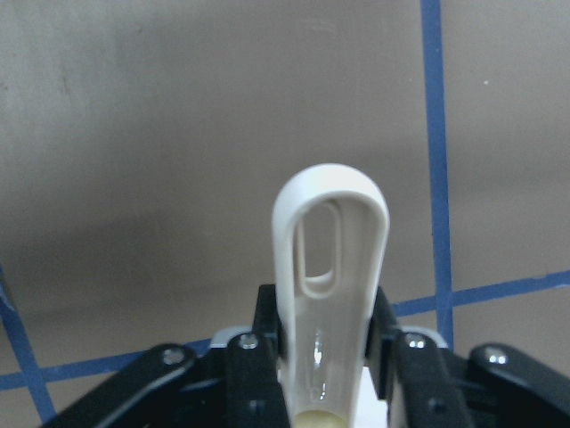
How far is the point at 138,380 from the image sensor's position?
0.308 feet

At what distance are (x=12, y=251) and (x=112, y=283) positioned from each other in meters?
0.05

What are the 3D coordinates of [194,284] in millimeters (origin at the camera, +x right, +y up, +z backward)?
(-52, -40, -227)

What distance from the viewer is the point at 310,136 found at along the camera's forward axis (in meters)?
0.21

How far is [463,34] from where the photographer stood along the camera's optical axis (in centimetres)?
21.2

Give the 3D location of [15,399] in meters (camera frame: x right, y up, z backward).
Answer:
(-0.156, -0.106, -0.234)

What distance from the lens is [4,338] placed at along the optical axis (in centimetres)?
22.6

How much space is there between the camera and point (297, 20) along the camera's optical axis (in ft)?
0.66

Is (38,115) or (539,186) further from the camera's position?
(539,186)

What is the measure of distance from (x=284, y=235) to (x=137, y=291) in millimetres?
139

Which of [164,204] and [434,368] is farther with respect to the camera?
[164,204]

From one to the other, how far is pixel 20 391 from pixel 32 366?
0.02 m

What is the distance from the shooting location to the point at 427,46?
0.696 feet

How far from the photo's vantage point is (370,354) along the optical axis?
0.452ft

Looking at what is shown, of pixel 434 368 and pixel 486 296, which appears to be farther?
pixel 486 296

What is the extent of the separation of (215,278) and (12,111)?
130mm

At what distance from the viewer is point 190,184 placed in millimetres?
214

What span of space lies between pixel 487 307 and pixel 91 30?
267 millimetres

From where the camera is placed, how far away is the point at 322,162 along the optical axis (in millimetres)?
219

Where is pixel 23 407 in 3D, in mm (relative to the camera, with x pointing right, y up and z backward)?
(-152, -111, -235)

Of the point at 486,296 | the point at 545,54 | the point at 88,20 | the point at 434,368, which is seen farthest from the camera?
the point at 486,296

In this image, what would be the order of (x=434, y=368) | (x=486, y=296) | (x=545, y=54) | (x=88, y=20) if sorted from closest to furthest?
(x=434, y=368), (x=88, y=20), (x=545, y=54), (x=486, y=296)

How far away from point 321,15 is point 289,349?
158 mm
